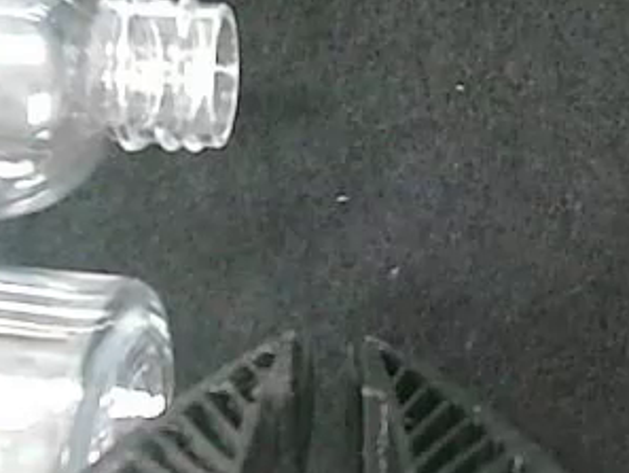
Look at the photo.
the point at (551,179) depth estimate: 14 cm
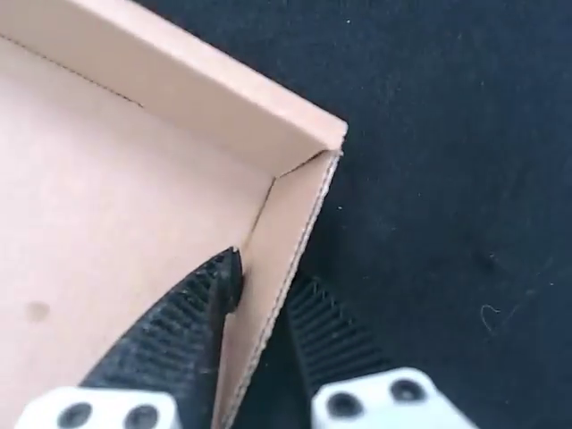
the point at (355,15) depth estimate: 15 cm
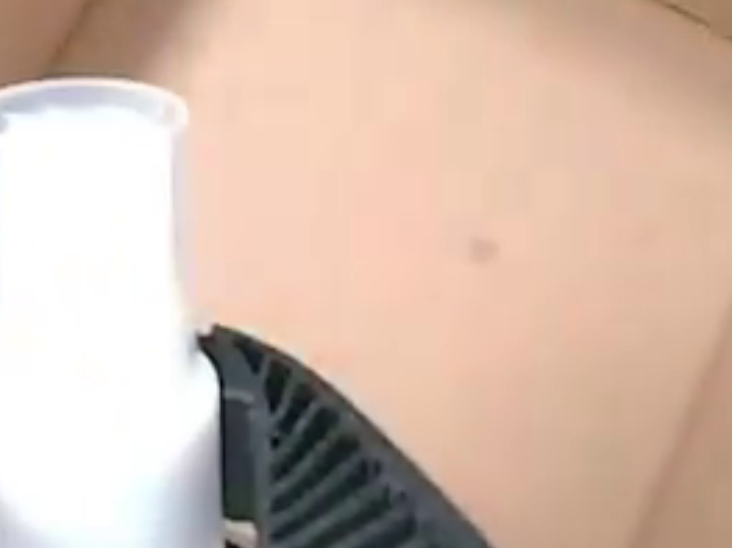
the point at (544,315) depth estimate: 27 cm
